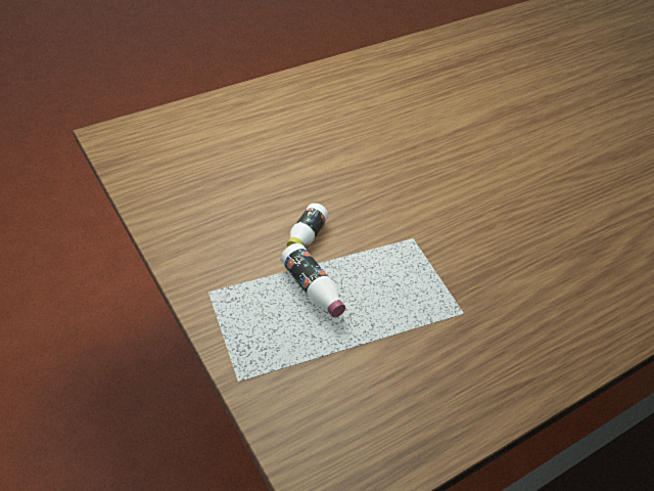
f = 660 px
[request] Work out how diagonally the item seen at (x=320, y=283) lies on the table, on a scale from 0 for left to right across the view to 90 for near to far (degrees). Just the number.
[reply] 58
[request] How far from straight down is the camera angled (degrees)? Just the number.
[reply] 46
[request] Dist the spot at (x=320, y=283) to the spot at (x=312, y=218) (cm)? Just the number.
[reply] 17.8
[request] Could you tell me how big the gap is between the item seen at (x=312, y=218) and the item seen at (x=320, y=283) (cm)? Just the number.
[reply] 0.7
